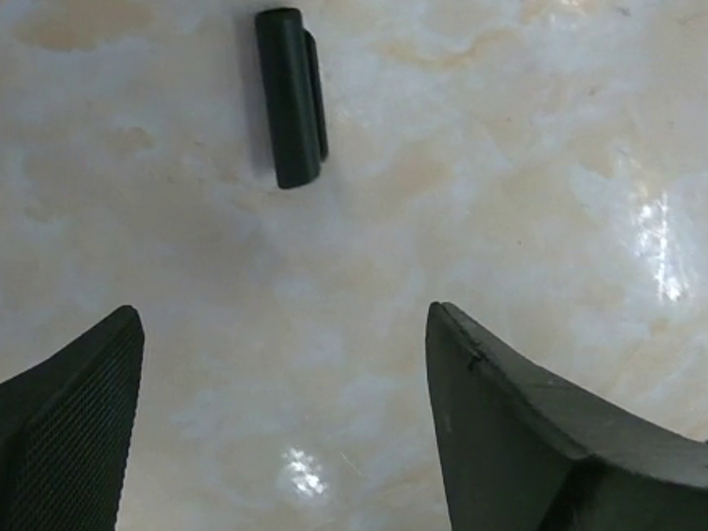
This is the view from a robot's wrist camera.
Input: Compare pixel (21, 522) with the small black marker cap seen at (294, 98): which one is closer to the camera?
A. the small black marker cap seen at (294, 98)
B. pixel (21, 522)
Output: B. pixel (21, 522)
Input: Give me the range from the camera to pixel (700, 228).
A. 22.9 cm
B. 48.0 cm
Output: A. 22.9 cm
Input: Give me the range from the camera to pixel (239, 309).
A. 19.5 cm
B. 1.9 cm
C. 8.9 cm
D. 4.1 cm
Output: A. 19.5 cm
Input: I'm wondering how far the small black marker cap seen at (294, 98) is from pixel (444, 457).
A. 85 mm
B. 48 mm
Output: A. 85 mm
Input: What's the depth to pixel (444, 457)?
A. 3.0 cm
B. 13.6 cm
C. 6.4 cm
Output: B. 13.6 cm
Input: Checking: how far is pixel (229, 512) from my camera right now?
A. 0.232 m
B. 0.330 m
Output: A. 0.232 m
